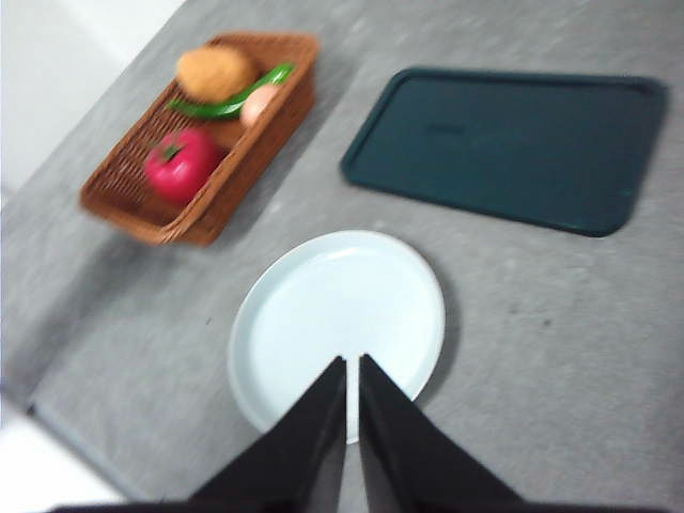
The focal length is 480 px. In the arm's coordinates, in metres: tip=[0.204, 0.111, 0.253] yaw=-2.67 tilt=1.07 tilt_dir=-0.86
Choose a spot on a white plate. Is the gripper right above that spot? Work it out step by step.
White plate: at (337, 327)
Where the gripper would land: below the picture
Gap right in the picture ≈ -0.106 m
Gap up in the picture ≈ 0.145 m
Picture right, in the arm's axes = (cos(yaw), sin(yaw)) = (cos(-2.67), sin(-2.67)) = (-0.891, -0.454)
Picture up, in the arm's axes = (-sin(yaw), cos(yaw)) = (0.454, -0.891)
Move = gap right * picture right + gap up * picture up = -0.106 * (-0.891, -0.454) + 0.145 * (0.454, -0.891) = (0.160, -0.081) m
New position = tip + move = (0.204, 0.111) + (0.160, -0.081) = (0.364, 0.030) m
Distance to move = sqrt(0.160^2 + (-0.081)^2) = 0.179 m
Lined up (within 0.02 m)? 0.179 >= 0.02, so no
